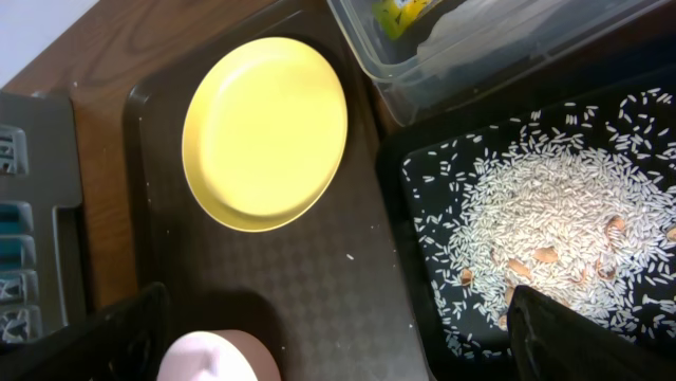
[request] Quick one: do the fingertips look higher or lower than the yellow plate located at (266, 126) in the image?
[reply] lower
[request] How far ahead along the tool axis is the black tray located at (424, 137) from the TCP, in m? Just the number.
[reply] 0.196
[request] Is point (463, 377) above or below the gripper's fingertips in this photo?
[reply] below
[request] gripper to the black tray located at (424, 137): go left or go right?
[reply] right
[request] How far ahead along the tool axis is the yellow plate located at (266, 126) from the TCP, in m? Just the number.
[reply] 0.259
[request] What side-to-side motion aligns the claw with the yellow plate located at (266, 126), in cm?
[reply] 6.9 left
